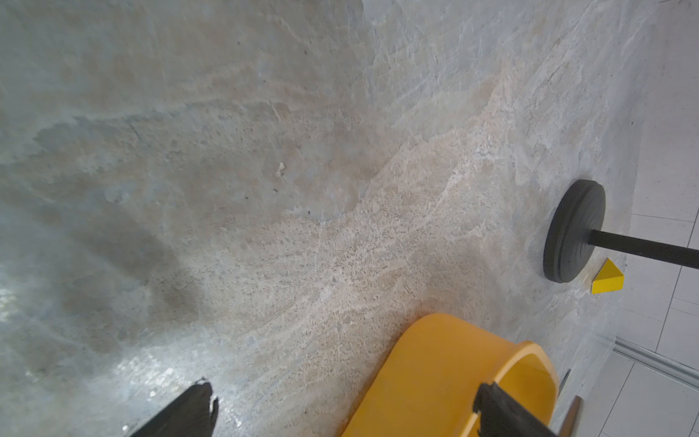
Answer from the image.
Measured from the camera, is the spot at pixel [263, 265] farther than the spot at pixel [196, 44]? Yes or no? Yes.
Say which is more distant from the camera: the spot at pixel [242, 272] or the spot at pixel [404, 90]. The spot at pixel [404, 90].
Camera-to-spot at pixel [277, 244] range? About 123 mm.
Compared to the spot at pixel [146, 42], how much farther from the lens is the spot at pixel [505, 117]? About 117 mm.
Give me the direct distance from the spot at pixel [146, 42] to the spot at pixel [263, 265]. About 80 mm.
